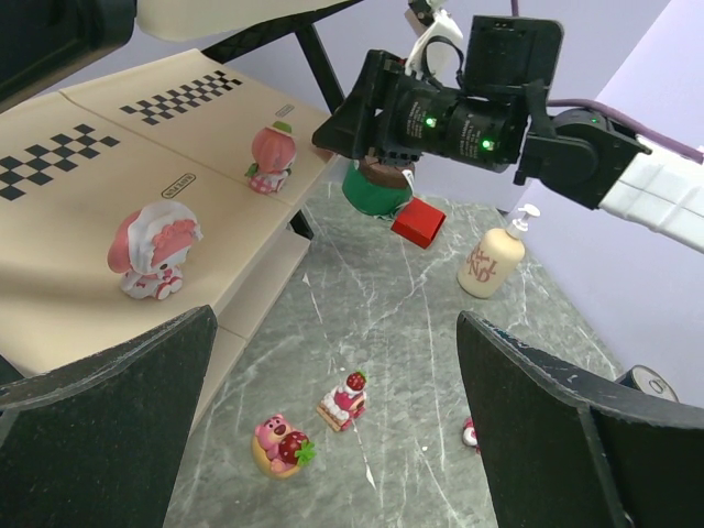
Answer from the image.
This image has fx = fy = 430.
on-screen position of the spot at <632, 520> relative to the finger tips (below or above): below
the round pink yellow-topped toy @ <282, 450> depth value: 16.7 in
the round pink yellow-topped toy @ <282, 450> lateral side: left
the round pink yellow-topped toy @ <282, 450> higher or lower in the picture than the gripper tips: lower
